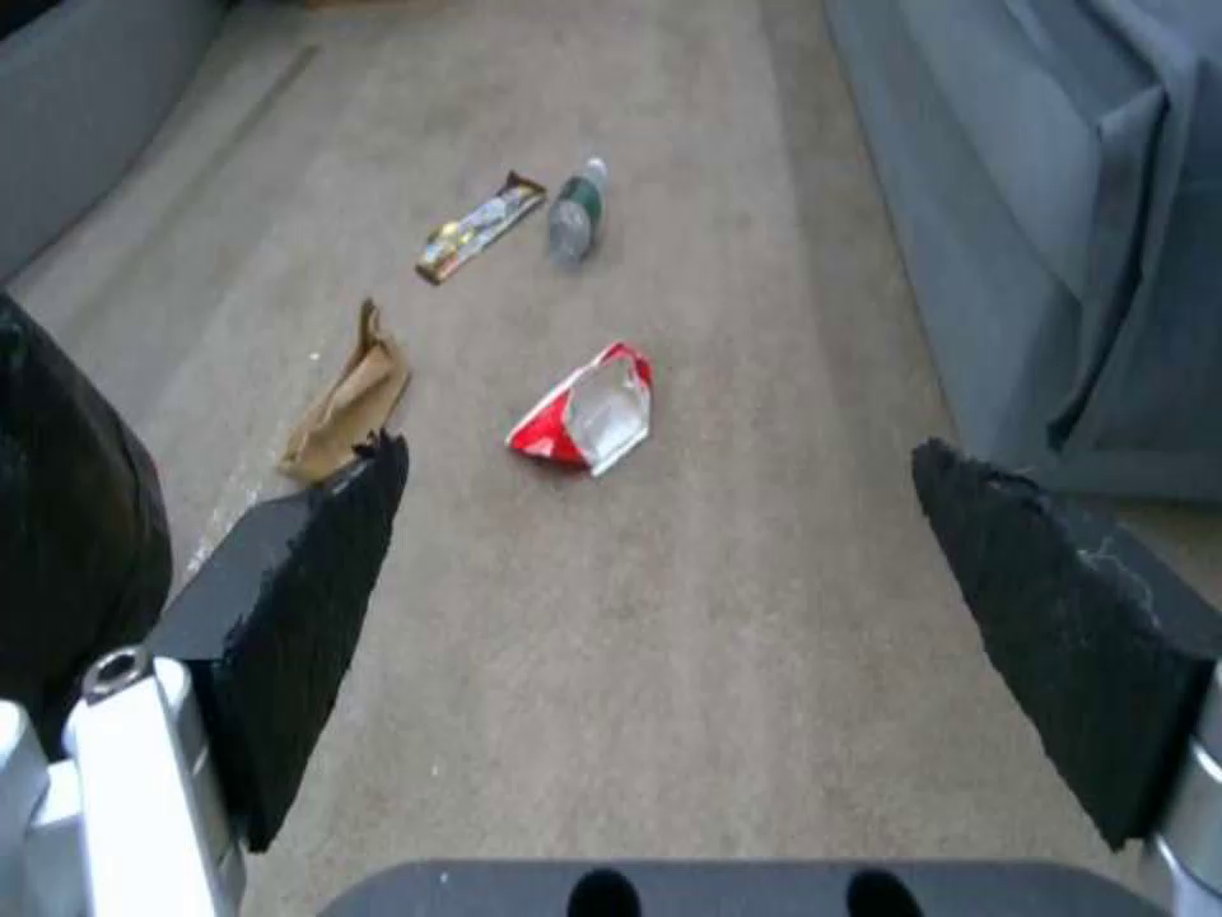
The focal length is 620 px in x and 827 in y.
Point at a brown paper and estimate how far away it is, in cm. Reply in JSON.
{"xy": [348, 395], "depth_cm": 63.4}
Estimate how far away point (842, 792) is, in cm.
43.7
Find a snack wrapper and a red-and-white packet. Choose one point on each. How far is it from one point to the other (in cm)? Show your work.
Snack wrapper: at (480, 229), depth: about 87.5 cm
Red-and-white packet: at (587, 410), depth: about 60.7 cm
Gap in the image plane: about 26.5 cm
Depth gap = 87.5 - 60.7 = 26.8 cm
Straight-line distance = sqrt(gap in the image plane^2 + depth gap^2) = sqrt(26.5^2 + 26.8^2) = 37.7 cm
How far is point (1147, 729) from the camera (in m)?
0.074
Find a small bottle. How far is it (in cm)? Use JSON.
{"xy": [575, 209], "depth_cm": 78.2}
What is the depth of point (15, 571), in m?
0.332
